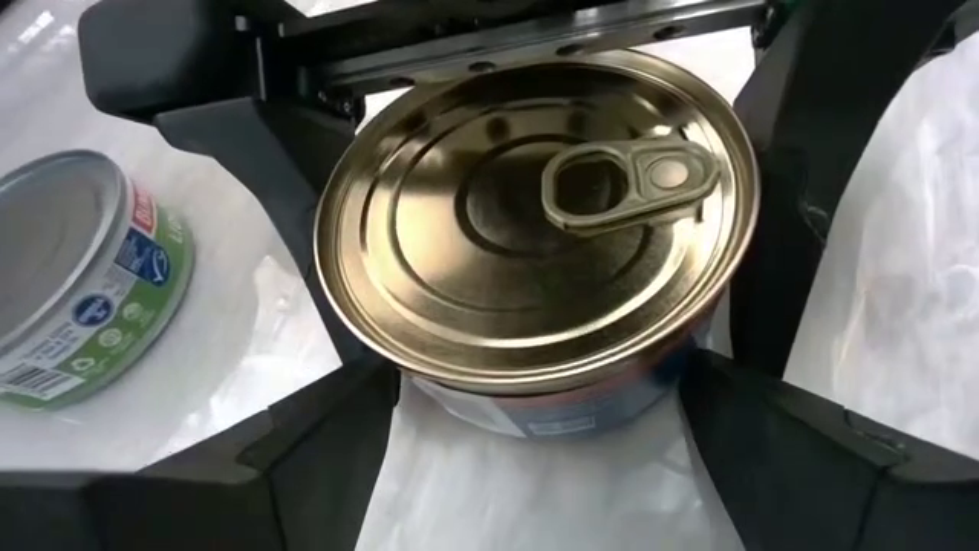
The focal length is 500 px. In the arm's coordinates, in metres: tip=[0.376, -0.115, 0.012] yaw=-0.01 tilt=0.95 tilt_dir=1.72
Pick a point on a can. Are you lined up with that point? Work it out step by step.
Can: at (97, 247)
Spot straight below the gripper: (539, 367)
Offset right in the picture ≈ -0.120 m
Offset up in the picture ≈ 0.039 m
Picture right, in the arm's axes = (cos(yaw), sin(yaw)) = (cos(-0.01), sin(-0.01)) = (1.000, -0.010)
Picture up, in the arm's axes = (-sin(yaw), cos(yaw)) = (0.010, 1.000)
Move = offset right * picture right + offset up * picture up = -0.120 * (1.000, -0.010) + 0.039 * (0.010, 1.000) = (-0.120, 0.040) m
Target = tip + move = (0.376, -0.115) + (-0.120, 0.040) = (0.256, -0.075) m
Length of the move = sqrt((-0.120)^2 + 0.040^2) = 0.126 m
Lined up (within 0.02 m)? 0.126 >= 0.02, so no
